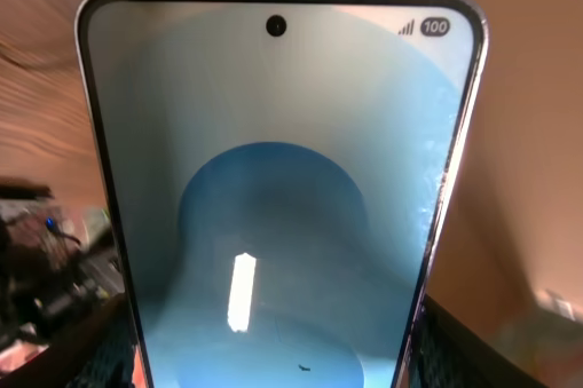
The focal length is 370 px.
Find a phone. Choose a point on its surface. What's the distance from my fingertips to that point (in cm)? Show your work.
Where the fingertips would meet: at (272, 314), depth ≈ 9.5 cm
Phone: at (281, 97), depth ≈ 7.1 cm
Ahead = object depth − fingertip depth = 7.1 − 9.5 = -2.4 cm
Right of the fingertips ≈ 0.2 cm
Down from the fingertips ≈ -5.0 cm
Distance = √(ahead² + right² + down²) = √((-2.4)² + 0.2² + (-5.0)²) = 5.5 cm
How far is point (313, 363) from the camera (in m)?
0.10
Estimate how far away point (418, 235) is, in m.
0.08
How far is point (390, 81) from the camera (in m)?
0.07
